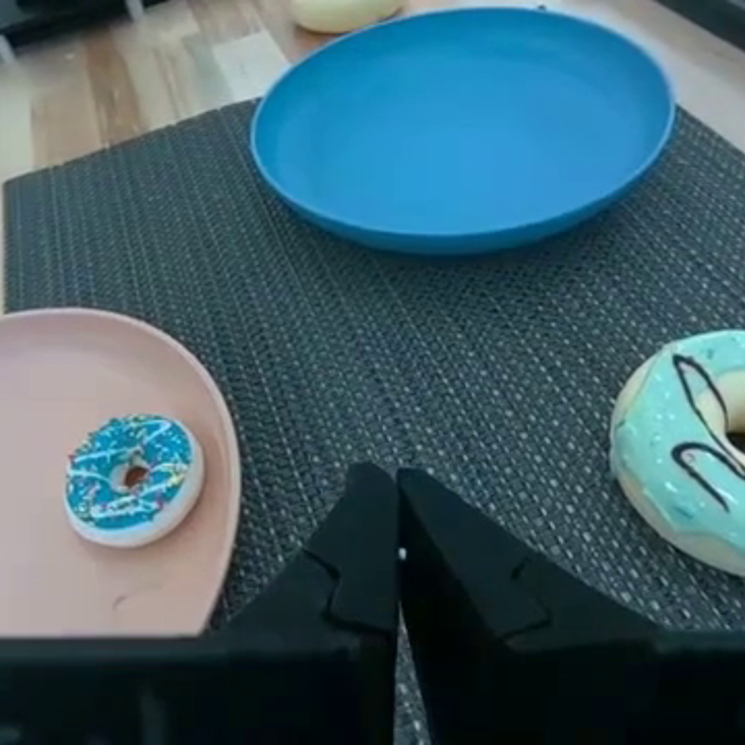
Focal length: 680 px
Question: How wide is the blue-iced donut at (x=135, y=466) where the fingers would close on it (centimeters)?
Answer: It's about 4.7 centimeters across.

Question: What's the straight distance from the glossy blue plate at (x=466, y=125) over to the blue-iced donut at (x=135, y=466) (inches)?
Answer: They're about 9.8 inches apart.

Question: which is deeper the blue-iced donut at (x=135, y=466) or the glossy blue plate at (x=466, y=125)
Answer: the glossy blue plate

